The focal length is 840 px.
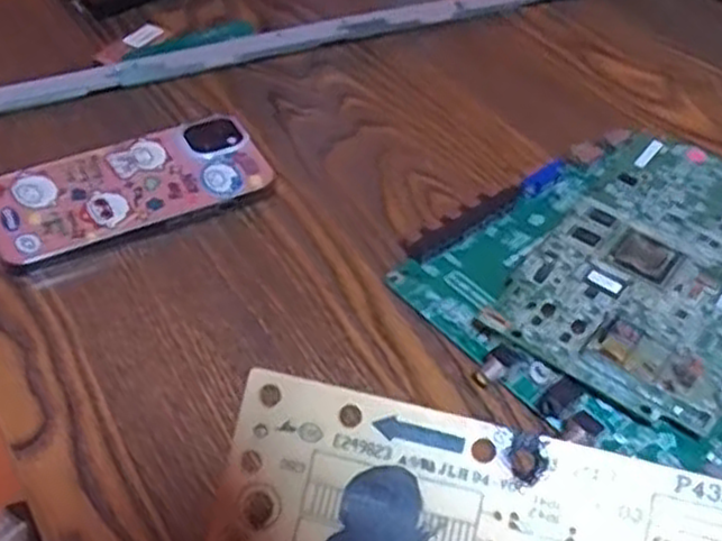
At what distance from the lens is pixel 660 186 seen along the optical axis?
0.437m

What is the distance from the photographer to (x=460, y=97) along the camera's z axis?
51.5 cm

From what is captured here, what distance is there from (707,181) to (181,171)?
0.275 meters

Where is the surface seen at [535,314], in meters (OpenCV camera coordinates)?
(0.077, 0.020, 0.373)

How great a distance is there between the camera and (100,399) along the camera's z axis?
35.7cm

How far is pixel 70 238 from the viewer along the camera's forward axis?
1.346 feet

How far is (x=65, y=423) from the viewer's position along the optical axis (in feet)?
1.151

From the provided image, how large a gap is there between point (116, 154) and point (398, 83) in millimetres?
181

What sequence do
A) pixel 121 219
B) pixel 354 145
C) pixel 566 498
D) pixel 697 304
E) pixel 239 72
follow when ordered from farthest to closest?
pixel 239 72 → pixel 354 145 → pixel 121 219 → pixel 697 304 → pixel 566 498

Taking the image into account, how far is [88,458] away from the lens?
0.338m

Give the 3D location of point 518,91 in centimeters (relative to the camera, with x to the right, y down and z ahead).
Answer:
(9.6, -11.0, 51.8)

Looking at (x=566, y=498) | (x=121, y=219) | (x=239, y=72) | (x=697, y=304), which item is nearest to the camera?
(x=566, y=498)

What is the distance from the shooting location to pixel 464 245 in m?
0.417

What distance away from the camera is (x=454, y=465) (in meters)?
0.149

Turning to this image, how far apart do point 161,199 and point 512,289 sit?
0.605 feet

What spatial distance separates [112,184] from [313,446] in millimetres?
318

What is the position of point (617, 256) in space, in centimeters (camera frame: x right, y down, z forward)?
(12.0, -0.7, 40.0)

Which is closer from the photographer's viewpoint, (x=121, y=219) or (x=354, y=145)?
(x=121, y=219)

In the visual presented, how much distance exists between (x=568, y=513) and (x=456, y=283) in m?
0.259

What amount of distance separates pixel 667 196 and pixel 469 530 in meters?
0.327

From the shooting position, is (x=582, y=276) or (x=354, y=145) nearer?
(x=582, y=276)

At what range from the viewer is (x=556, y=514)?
0.482 ft

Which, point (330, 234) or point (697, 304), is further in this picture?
point (330, 234)
